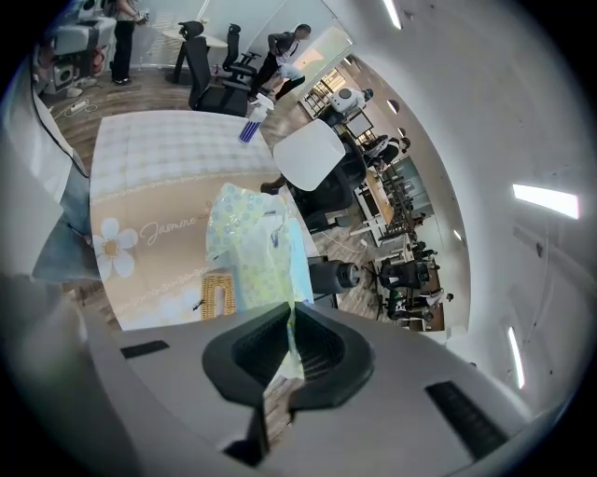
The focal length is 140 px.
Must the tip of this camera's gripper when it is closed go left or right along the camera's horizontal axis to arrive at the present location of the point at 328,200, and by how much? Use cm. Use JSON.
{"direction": "right", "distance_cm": 19.2}

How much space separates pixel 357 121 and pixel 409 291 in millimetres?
3362

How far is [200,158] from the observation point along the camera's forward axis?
0.453m

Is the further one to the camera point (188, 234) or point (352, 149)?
point (352, 149)

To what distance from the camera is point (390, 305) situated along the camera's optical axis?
7.158 ft

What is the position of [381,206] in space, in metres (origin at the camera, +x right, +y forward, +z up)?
(1.370, 2.058, 0.470)

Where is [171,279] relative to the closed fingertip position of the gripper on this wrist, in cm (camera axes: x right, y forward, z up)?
(-34.4, 20.4, -7.3)

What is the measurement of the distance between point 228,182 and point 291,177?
0.269 meters

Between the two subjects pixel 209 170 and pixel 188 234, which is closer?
pixel 188 234

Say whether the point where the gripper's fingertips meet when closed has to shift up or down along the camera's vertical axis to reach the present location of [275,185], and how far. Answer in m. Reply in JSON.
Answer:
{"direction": "up", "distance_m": 0.267}

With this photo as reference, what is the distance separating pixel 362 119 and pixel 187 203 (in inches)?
122.58

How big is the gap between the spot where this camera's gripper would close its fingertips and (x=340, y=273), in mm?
432

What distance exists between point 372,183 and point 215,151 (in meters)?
2.383

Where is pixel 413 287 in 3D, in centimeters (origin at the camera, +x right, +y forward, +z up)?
(188.9, 181.0, -83.9)

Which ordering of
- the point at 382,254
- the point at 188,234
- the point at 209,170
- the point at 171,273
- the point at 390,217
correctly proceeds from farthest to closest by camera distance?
1. the point at 382,254
2. the point at 390,217
3. the point at 209,170
4. the point at 188,234
5. the point at 171,273

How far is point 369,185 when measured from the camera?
2033mm

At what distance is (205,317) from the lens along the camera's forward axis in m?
0.332

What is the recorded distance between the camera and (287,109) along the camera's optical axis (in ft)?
8.928

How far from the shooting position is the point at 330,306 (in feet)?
2.125

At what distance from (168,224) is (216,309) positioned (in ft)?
0.964

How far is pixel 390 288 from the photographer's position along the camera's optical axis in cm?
215.6

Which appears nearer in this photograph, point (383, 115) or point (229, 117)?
point (229, 117)

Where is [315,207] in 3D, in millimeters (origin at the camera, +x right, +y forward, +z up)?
(127, 899, 183)

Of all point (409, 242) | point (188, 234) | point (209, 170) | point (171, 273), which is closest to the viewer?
point (171, 273)

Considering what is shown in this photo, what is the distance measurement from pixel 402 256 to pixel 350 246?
1175mm

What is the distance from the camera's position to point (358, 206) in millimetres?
3313

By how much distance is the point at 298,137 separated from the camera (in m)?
0.409
